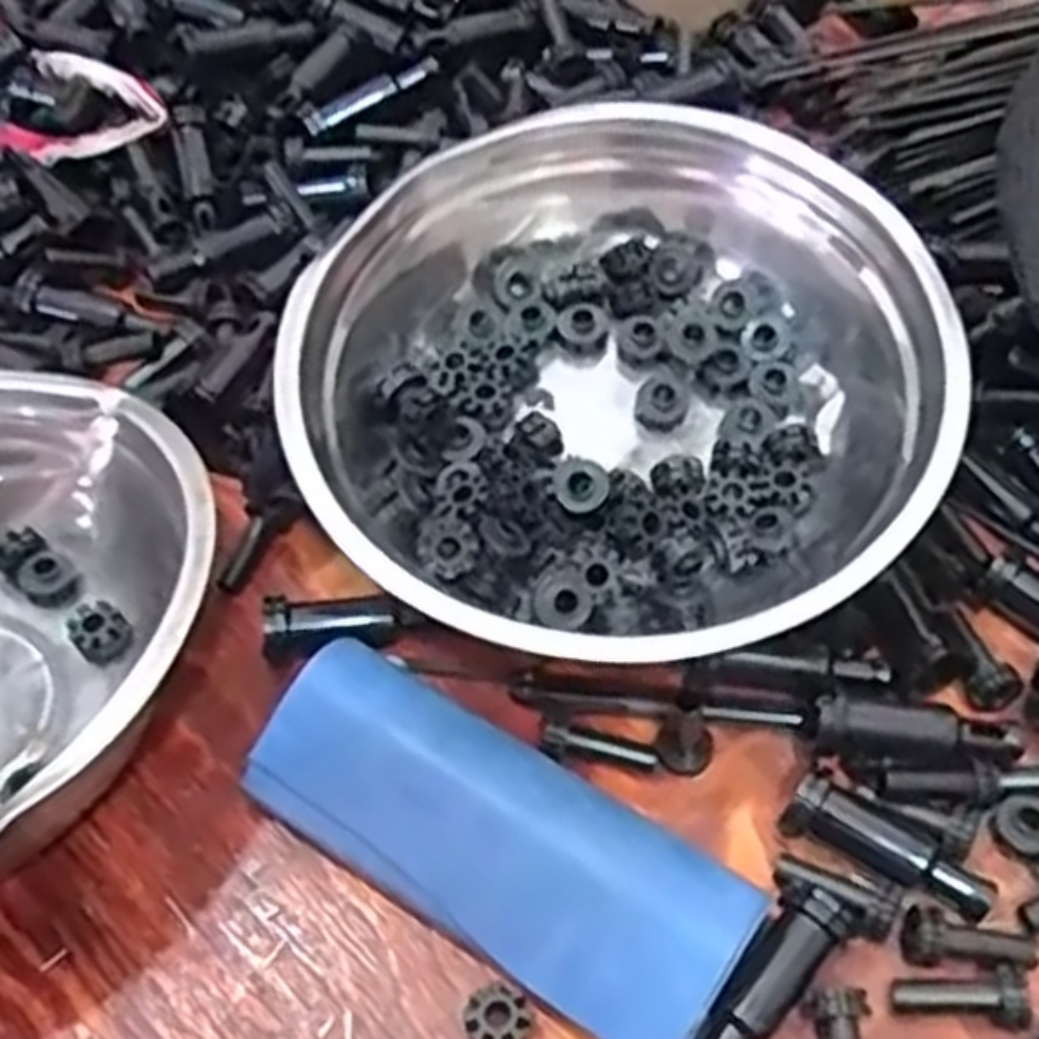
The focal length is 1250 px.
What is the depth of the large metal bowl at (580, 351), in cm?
43.7
